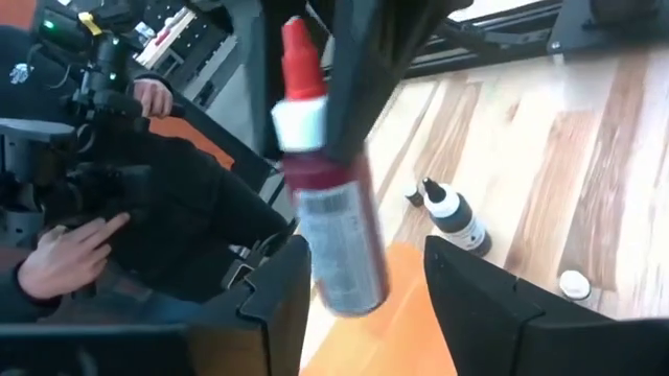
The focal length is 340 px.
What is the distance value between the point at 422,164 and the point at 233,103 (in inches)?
118.55

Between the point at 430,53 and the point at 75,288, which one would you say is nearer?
the point at 75,288

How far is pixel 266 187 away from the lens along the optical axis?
2499 mm

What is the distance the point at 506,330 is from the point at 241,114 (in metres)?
3.350

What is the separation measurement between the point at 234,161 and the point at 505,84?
2086 millimetres

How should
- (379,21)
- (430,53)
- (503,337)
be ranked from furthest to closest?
1. (430,53)
2. (379,21)
3. (503,337)

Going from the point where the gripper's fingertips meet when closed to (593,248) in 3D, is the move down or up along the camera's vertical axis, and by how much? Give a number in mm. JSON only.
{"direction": "down", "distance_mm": 31}

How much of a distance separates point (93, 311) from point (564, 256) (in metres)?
1.627

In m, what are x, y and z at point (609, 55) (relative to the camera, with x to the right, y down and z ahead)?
(0.312, -0.153, 0.381)

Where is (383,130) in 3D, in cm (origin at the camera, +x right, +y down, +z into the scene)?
(7.9, -10.0, 56.4)

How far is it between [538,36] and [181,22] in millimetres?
2718

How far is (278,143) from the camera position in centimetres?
12.8

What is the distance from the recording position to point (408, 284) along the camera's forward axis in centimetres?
37.3

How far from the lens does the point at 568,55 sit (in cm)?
41.7

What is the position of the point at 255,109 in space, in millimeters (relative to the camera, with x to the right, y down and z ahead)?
(-30, -30, 125)

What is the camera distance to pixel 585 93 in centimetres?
37.4

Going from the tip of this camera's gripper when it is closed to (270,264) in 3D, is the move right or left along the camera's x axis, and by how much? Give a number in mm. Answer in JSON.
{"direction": "left", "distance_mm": 27}

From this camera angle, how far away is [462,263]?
83 millimetres

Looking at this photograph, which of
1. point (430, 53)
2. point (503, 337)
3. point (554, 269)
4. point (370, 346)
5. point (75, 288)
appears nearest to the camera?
point (503, 337)

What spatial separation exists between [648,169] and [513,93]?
0.184 meters

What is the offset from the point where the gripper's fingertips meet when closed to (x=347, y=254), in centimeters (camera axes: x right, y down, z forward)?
(-0.6, 0.6, 1.9)

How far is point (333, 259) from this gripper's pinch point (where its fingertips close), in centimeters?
2.4

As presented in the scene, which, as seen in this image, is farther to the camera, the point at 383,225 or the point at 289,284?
the point at 383,225

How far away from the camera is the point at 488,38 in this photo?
47.0 cm

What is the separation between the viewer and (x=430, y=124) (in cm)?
50.1

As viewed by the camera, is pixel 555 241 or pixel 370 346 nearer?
pixel 555 241

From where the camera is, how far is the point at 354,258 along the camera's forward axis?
0.130 metres
